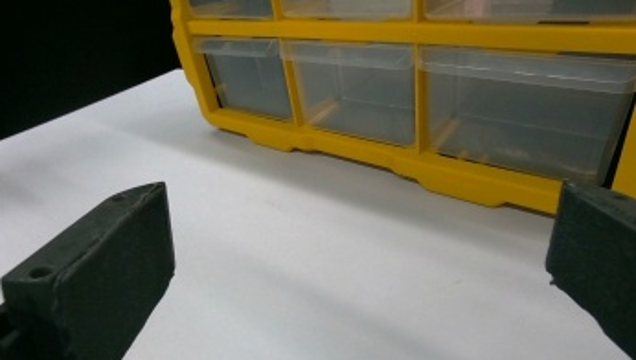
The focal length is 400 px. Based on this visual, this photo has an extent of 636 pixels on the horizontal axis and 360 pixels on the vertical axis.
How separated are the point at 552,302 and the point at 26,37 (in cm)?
134.4

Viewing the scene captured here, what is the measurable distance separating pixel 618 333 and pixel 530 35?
6.94 inches

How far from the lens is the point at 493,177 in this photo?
26.0 cm

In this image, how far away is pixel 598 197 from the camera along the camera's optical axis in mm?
81

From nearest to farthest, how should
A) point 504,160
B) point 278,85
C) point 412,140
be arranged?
point 504,160 → point 412,140 → point 278,85

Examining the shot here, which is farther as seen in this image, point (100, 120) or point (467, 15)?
point (100, 120)

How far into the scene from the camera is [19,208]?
1.216 ft

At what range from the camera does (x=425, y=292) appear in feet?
0.72

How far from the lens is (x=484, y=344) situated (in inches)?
7.41

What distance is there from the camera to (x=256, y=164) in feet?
1.22

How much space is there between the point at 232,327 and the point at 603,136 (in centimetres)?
23.2

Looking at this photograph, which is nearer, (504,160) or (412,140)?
(504,160)

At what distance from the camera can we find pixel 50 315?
0.192ft

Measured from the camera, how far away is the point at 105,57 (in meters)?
1.26

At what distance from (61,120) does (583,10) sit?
623 mm

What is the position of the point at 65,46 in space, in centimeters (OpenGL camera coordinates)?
(-74.0, 39.1, -116.2)

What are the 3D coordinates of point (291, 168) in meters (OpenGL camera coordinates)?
(-0.023, 0.011, -0.355)

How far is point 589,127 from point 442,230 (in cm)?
10.3

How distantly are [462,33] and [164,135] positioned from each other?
355 millimetres

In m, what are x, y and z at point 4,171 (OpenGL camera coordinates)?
(-0.347, 0.009, -0.444)

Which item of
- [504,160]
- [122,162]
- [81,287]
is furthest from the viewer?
[122,162]

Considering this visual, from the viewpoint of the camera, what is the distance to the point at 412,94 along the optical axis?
0.28 metres

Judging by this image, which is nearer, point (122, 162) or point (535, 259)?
point (535, 259)
